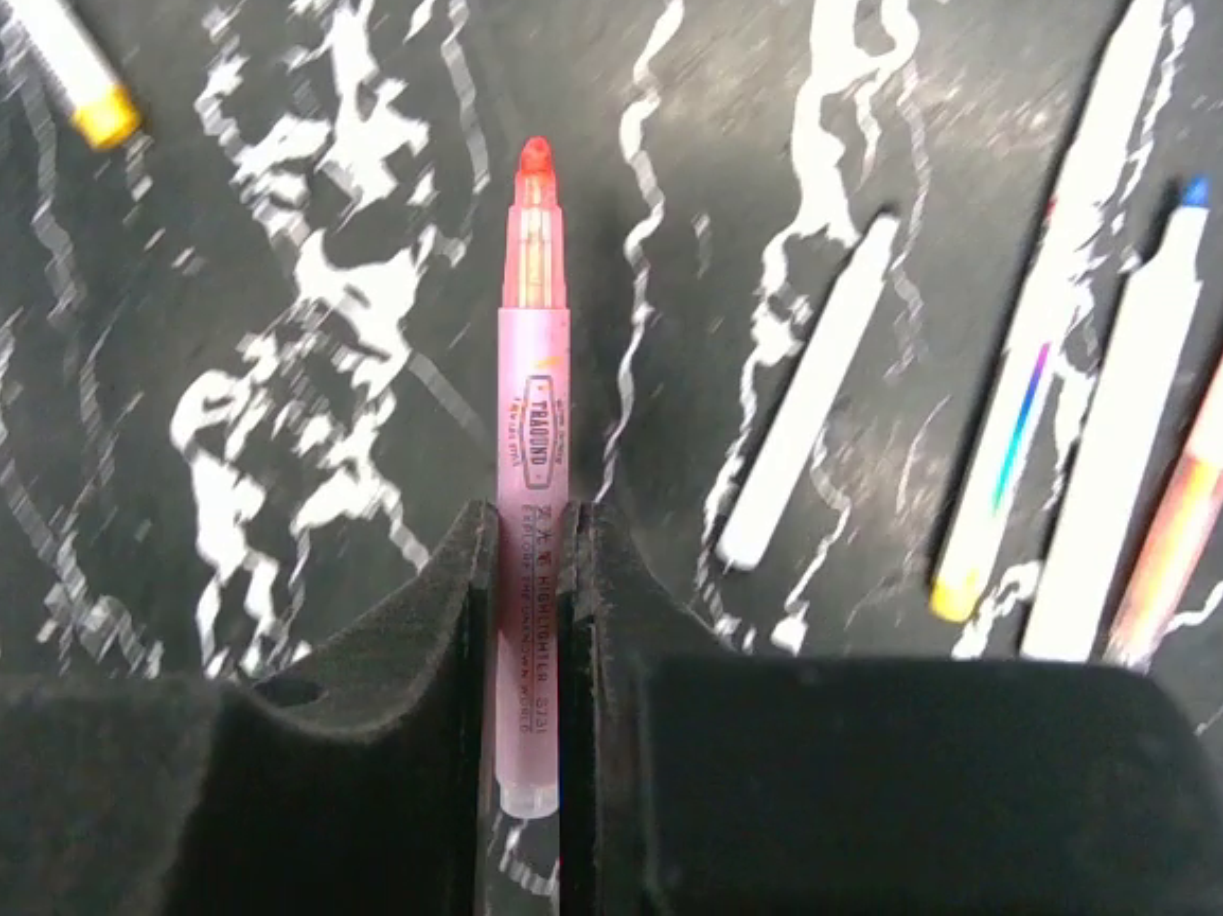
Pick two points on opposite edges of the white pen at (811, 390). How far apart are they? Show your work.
Actual size ~ 8.2 cm
Edges: (733, 564), (891, 214)
Size in the image = sqrt((891 - 733)**2 + (564 - 214)**2) = 384 px
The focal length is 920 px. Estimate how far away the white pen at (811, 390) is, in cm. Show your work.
Distance from the camera = focal length * actual size / size in the image = 920 * 8.2 / 384 = 19.6 cm
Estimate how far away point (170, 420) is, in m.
0.223
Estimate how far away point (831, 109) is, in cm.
18.6
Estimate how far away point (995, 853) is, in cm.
3.0
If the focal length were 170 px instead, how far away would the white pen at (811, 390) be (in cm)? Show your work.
Distance from the camera = focal length * actual size / size in the image = 170 * 8.2 / 384 = 3.6 cm
